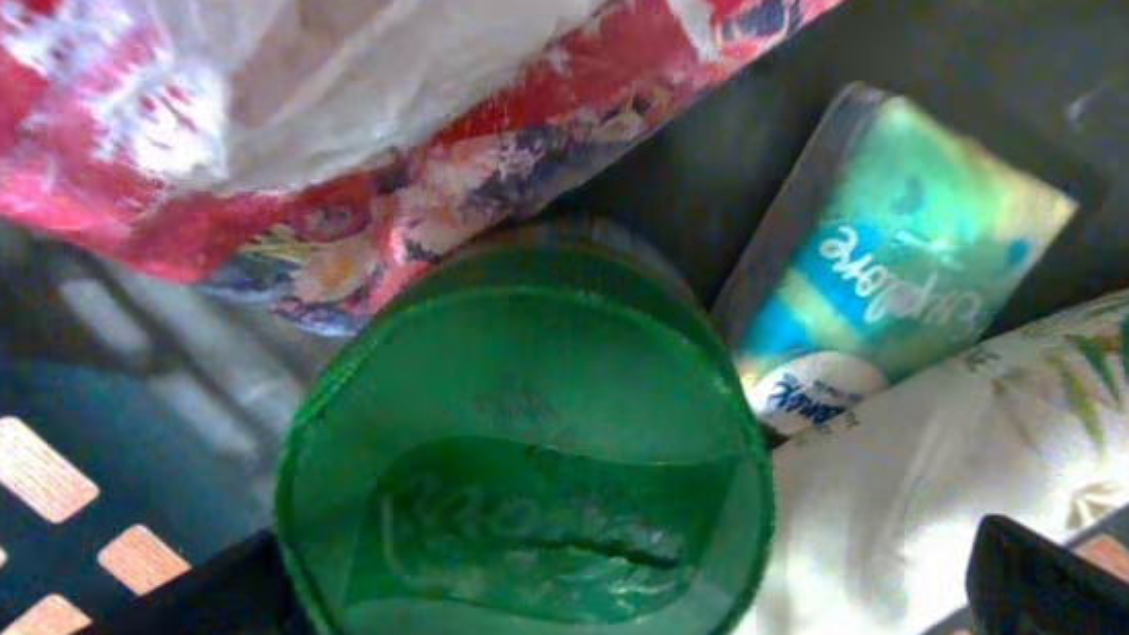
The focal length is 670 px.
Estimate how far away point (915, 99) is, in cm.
15.7
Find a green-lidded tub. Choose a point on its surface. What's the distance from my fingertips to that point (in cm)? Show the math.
Where the fingertips would meet: at (636, 557), depth ≈ 9.5 cm
Green-lidded tub: at (530, 473), depth ≈ 8.6 cm
Ahead = object depth - fingertip depth = 8.6 - 9.5 = -0.9 cm
Right of the fingertips ≈ -1.3 cm
Down from the fingertips ≈ -1.4 cm
Straight-line distance = √(ahead² + right² + down²) = √((-0.9)² + (-1.3)² + (-1.4)²) = 2.1 cm
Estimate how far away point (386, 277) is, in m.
0.111
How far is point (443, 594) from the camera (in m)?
0.088
